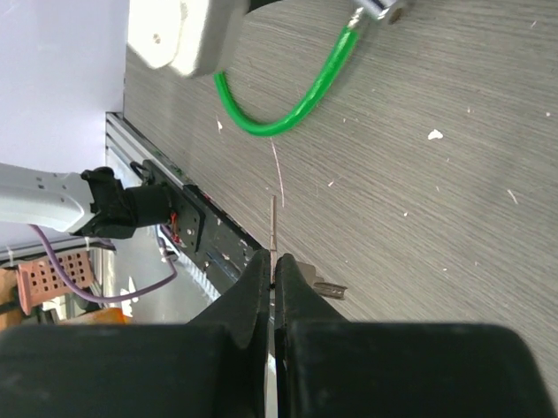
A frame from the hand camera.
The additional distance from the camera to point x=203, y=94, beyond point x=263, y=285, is 385 mm.
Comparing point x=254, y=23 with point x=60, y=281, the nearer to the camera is point x=254, y=23.
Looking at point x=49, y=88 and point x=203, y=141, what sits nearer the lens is point x=203, y=141.
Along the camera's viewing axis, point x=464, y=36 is 242 mm out.
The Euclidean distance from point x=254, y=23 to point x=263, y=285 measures 360 mm.
